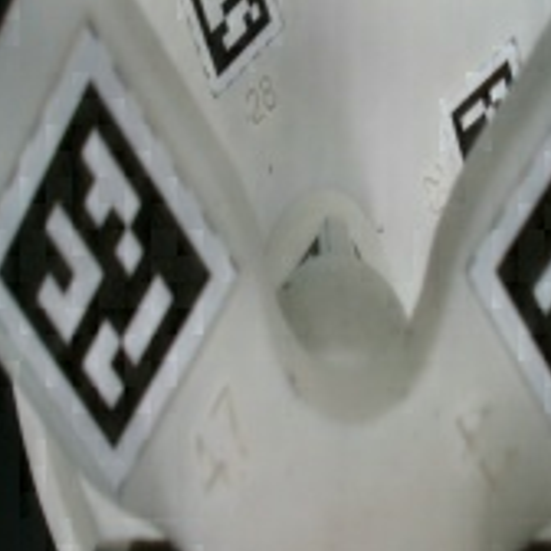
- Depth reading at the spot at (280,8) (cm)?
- 13.7 centimetres.
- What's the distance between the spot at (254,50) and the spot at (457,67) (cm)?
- 5.4 centimetres.
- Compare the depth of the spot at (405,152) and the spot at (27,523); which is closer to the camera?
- The spot at (405,152).
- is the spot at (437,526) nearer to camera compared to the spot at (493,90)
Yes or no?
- Yes.
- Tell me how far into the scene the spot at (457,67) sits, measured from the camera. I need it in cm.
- 13.6 centimetres.
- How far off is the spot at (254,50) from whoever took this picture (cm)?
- 14.0 centimetres.
